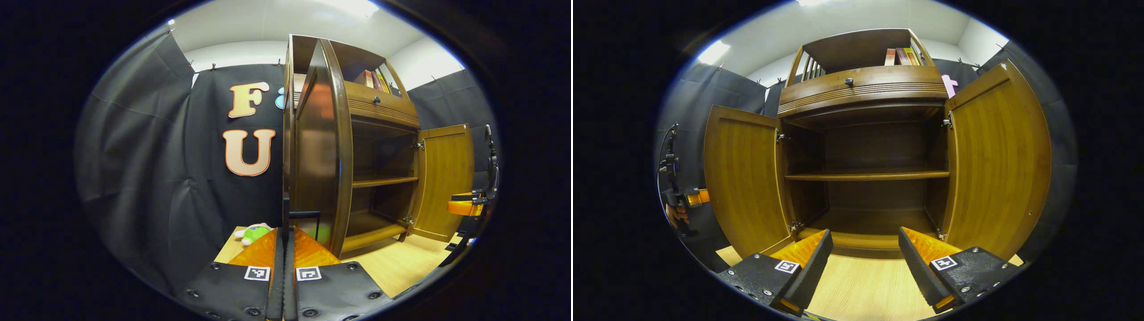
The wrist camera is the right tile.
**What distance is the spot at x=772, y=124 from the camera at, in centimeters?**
43.5

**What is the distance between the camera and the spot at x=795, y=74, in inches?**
20.3

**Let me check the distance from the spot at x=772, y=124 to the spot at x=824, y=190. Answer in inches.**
20.6

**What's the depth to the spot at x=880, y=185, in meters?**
0.793

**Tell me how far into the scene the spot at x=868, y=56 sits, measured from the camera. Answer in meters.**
0.676

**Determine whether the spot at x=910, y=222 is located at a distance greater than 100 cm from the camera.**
no

